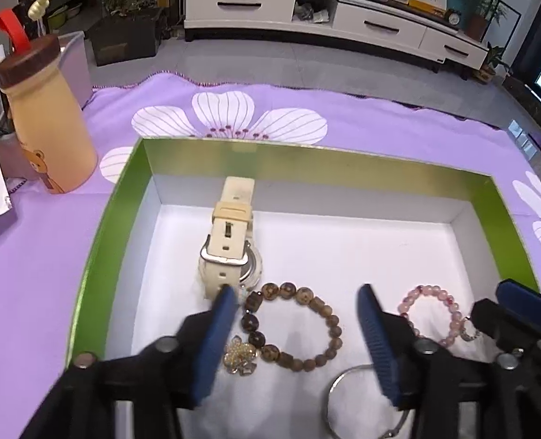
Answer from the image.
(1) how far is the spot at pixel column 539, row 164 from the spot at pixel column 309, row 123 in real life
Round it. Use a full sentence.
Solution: The direct distance between the spot at pixel column 309, row 123 and the spot at pixel column 539, row 164 works out to 193 cm.
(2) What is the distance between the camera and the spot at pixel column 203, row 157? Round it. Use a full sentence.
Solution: As far as I can tell, the spot at pixel column 203, row 157 is 19 cm from the camera.
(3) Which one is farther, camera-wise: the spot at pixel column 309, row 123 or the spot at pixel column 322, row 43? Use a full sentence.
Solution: In terms of distance to the camera, between the spot at pixel column 309, row 123 and the spot at pixel column 322, row 43 the larger belongs to the spot at pixel column 322, row 43.
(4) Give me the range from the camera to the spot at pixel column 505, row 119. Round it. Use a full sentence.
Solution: Seen from the camera, the spot at pixel column 505, row 119 lies at a depth of 147 cm.
